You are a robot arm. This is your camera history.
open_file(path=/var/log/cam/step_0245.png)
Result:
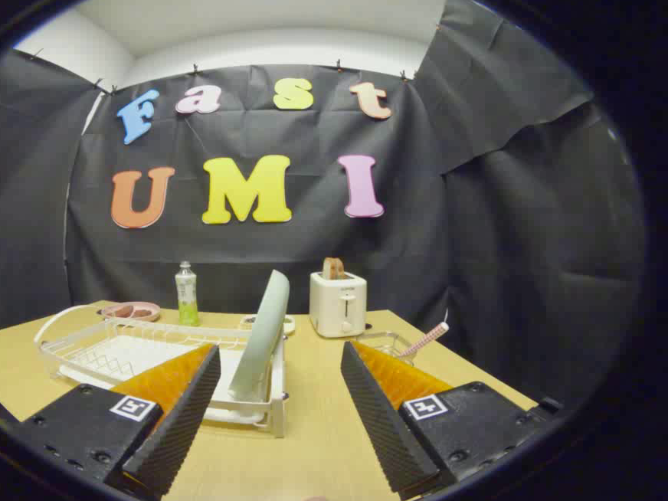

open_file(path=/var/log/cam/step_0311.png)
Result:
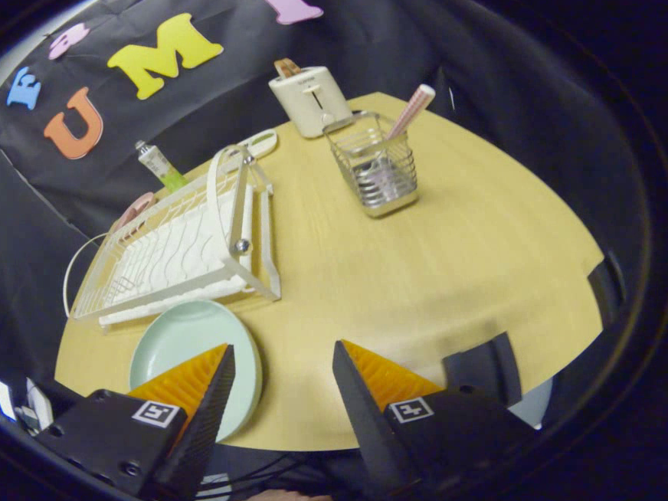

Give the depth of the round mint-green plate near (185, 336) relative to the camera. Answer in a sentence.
I'd estimate 22.9 cm.
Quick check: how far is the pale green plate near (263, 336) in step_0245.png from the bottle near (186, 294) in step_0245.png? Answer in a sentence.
They're about 50.0 cm apart.
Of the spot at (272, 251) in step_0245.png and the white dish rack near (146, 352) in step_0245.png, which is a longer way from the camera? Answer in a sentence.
The spot at (272, 251) in step_0245.png, it's more distant.
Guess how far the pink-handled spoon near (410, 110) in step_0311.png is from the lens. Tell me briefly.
16.4 cm or so.
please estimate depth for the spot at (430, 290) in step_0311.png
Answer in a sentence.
The depth is 19.8 cm.
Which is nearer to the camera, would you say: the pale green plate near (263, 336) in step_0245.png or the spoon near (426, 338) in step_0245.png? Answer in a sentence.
That would be the pale green plate.
